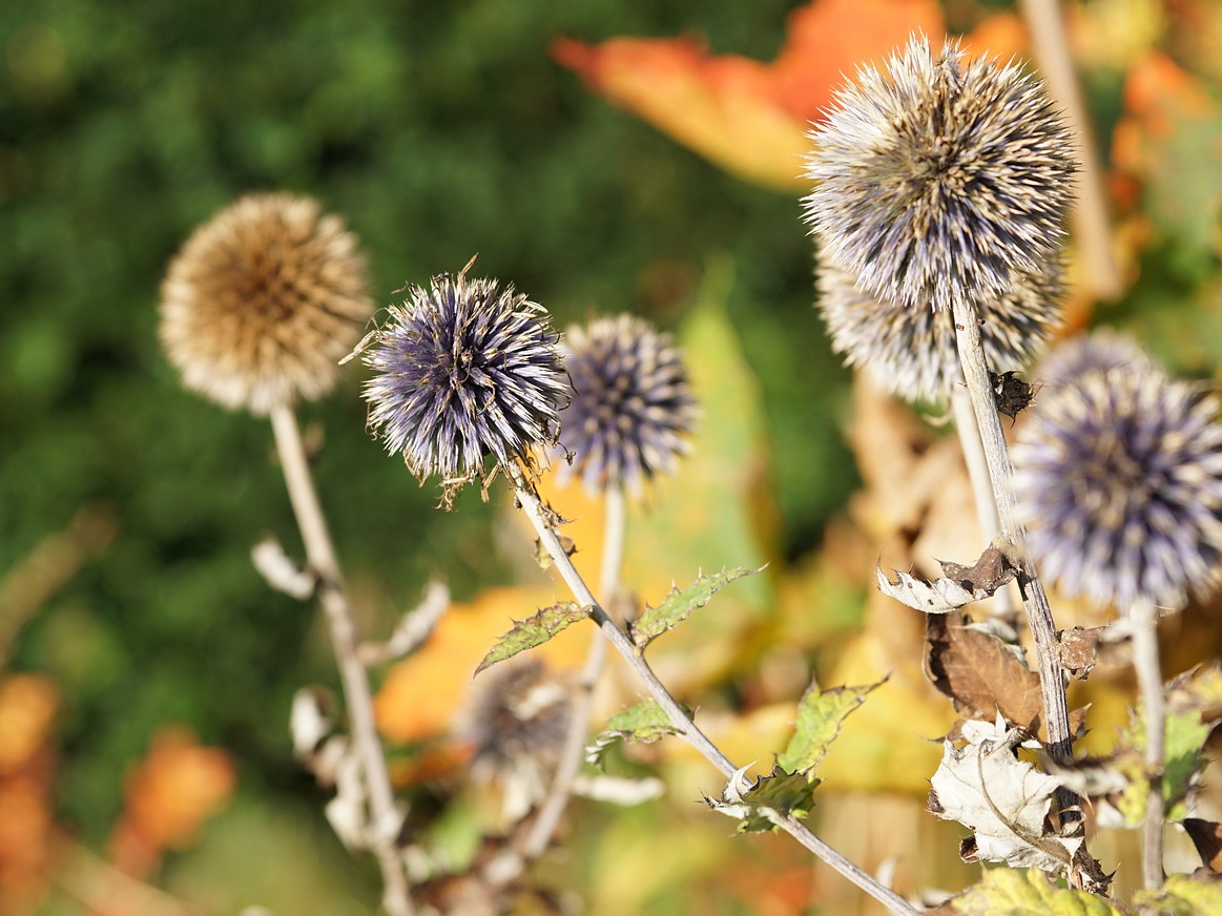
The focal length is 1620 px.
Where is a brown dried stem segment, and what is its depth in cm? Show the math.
Location: (1016, 536)
Edge pixels: (960, 302), (1077, 818)
Apparent size = √((1077 - 960)² + (818 - 302)²) = 529 px
Real size ≈ 7.3 cm
Depth = focal length · real size / apparent size = 1620 · 7.3 / 529 = 22.4 cm
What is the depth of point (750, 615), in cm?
34.4
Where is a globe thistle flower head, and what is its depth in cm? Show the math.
Location: (939, 179)
Edge pixels: (805, 216), (1069, 139)
Apparent size = √((1069 - 805)² + (216 - 139)²) = 275 px
Real size ≈ 4.0 cm
Depth = focal length · real size / apparent size = 1620 · 4.0 / 275 = 23.6 cm
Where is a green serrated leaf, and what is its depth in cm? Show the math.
Location: (680, 605)
Edge pixels: (632, 637), (749, 569)
Apparent size = √((749 - 632)² + (637 - 569)²) = 135 px
Real size ≈ 2.0 cm
Depth = focal length · real size / apparent size = 1620 · 2.0 / 135 = 24.0 cm
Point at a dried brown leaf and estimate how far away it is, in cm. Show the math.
Location: (980, 672)
Edge pixels: (928, 629), (1039, 721)
Apparent size = √((1039 - 928)² + (721 - 629)²) = 144 px
Real size ≈ 2.2 cm
Depth = focal length · real size / apparent size = 1620 · 2.2 / 144 = 24.8 cm
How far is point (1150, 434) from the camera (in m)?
0.205
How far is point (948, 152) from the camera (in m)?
0.233
